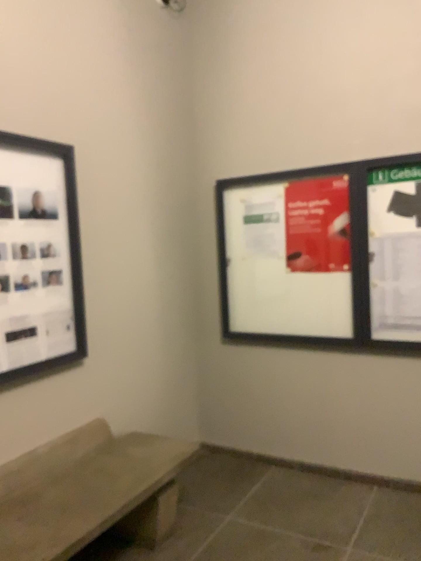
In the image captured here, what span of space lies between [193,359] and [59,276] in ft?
4.69

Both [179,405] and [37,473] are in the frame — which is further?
[179,405]

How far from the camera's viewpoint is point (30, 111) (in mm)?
2309

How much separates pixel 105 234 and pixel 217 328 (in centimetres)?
112

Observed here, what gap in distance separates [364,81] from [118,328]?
6.84 feet

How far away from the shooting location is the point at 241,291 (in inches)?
131

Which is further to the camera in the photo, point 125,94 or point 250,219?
point 250,219

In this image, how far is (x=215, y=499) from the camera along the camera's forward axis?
282 cm

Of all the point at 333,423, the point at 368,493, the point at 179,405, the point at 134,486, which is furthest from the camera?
the point at 179,405

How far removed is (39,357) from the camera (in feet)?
7.68

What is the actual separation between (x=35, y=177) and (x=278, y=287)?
1.68 m

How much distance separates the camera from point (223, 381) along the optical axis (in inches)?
136

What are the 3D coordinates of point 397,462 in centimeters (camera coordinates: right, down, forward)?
(114, 114, 287)

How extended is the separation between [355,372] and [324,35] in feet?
6.90

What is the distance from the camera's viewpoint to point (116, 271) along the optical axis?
2871 millimetres

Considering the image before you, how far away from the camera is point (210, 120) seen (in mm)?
3367

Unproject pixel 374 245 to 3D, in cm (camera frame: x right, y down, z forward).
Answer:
(100, -17, 285)

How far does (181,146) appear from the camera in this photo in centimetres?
349

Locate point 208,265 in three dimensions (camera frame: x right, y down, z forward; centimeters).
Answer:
(-1, -7, 342)

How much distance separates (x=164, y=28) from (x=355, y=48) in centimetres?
132

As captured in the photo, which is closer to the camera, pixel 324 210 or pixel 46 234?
pixel 46 234

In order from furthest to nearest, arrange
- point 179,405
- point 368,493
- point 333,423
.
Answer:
1. point 179,405
2. point 333,423
3. point 368,493

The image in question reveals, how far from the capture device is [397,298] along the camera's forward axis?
2822 mm
